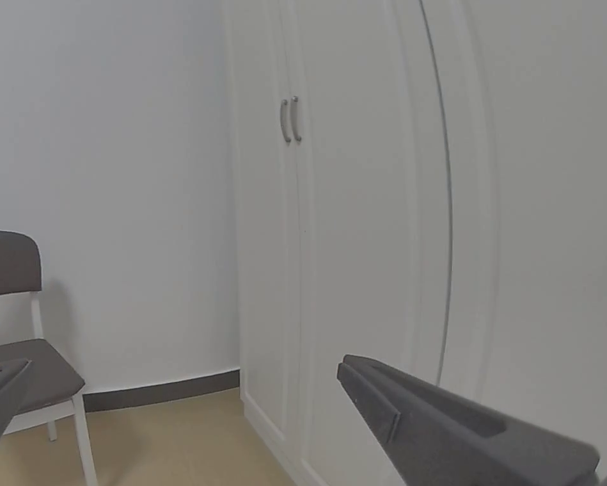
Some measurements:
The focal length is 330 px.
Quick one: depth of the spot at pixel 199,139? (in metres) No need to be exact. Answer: It's 1.25 metres away.
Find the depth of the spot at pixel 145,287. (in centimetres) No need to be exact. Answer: Depth: 119 centimetres.
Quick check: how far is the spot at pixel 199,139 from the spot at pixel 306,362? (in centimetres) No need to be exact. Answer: roughly 92 centimetres
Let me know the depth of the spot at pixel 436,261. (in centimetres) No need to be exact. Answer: The depth is 53 centimetres.
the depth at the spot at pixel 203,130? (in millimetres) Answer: I'd estimate 1253 millimetres.
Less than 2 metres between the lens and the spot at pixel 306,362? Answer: Yes
